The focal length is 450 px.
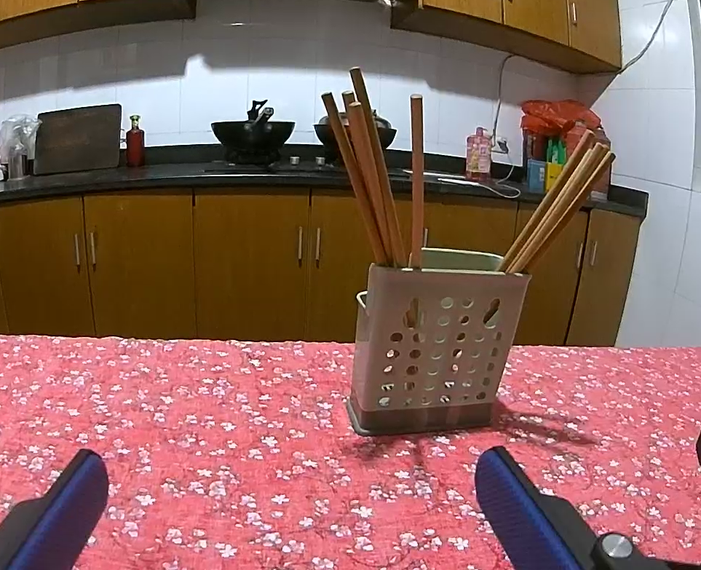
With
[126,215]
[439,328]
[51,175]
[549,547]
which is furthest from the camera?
[51,175]

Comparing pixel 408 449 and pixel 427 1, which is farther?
pixel 427 1

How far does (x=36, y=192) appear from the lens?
1.235 meters

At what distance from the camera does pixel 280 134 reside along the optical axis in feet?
5.186

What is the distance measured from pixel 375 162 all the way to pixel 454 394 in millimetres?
206

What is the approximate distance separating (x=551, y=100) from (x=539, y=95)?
89 millimetres

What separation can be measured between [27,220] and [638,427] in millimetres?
1702

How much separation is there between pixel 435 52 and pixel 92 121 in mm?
1634

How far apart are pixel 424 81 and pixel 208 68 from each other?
1.000m

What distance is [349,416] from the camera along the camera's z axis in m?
0.385

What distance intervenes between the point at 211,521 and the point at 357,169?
0.808ft

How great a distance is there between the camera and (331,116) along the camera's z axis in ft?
0.886

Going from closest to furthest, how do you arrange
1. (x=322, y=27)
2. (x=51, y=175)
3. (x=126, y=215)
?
1. (x=126, y=215)
2. (x=51, y=175)
3. (x=322, y=27)

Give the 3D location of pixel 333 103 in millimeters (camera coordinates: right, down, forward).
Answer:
(-8, -115, 267)

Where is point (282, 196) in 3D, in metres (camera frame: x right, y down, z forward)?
(-0.220, -0.295, 1.446)

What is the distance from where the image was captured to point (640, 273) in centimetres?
182.9

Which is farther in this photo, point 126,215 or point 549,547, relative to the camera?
point 126,215

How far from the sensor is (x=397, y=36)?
1.904m

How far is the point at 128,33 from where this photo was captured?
1.628 metres

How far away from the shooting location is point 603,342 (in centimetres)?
196.3

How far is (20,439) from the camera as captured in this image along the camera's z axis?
28.0 cm

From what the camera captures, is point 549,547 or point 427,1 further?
point 427,1

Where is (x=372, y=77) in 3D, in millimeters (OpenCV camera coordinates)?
(124, -971, 1938)
